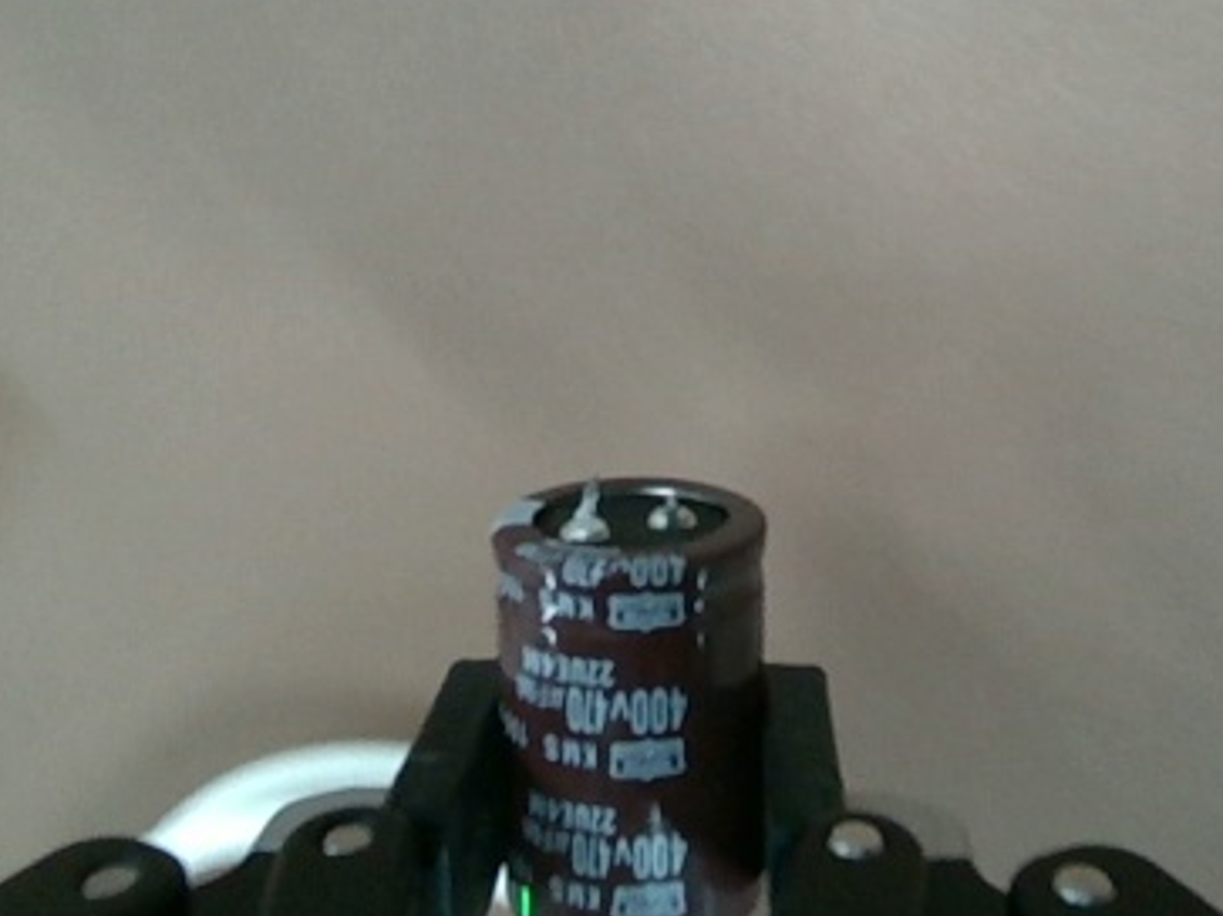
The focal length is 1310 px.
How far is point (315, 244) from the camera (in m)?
0.24
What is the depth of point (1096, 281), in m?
0.21
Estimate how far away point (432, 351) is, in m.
0.24
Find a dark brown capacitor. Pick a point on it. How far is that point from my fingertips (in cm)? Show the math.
Where the fingertips would meet: at (632, 784), depth ≈ 16.4 cm
Dark brown capacitor: at (631, 648), depth ≈ 13.5 cm
Forward = object depth - fingertip depth = 13.5 - 16.4 = -2.9 cm
Right of the fingertips ≈ 0.2 cm
Down from the fingertips ≈ -2.5 cm
Straight-line distance = √(forward² + right² + down²) = √((-2.9)² + 0.2² + (-2.5)²) = 3.8 cm
